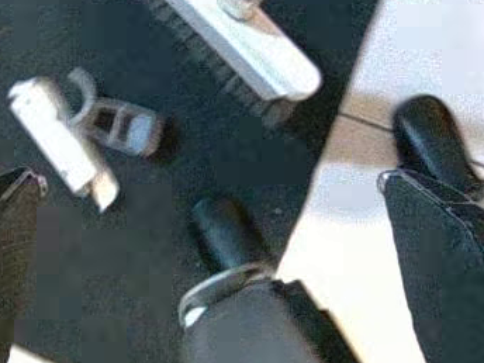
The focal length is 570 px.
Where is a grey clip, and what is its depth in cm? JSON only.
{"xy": [125, 127], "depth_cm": 64.1}
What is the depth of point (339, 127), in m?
0.656
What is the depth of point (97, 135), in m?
0.647
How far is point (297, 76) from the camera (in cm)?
50.9
